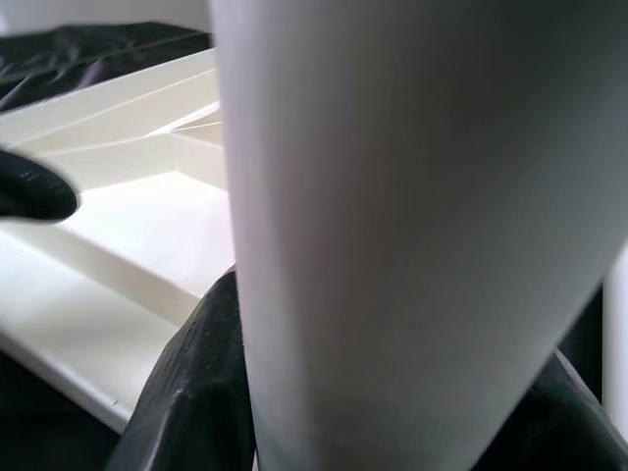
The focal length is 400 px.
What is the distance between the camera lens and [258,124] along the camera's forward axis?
5.0 cm

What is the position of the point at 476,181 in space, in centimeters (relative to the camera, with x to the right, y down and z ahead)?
(1.8, -0.6, 4.5)

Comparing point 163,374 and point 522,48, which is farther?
point 163,374

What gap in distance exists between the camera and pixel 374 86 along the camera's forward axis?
0.042 meters

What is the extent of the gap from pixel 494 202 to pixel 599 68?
1.7 cm

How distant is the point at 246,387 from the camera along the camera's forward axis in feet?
0.198

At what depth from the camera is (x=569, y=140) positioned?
0.044m

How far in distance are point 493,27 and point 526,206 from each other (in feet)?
0.067

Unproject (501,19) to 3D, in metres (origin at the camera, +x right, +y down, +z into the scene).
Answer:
(0.018, -0.020, 0.038)

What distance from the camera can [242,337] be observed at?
0.208 ft

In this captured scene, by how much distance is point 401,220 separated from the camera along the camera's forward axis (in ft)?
0.155

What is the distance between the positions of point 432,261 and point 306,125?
0.074 ft

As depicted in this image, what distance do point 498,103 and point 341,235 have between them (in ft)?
0.075

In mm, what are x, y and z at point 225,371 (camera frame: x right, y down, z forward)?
(-13, 21, 58)

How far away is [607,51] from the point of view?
40 millimetres

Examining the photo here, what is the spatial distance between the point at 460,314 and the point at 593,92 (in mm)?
30

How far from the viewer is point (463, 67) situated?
40 mm

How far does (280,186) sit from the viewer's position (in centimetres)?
5.1

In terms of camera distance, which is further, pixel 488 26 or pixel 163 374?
pixel 163 374
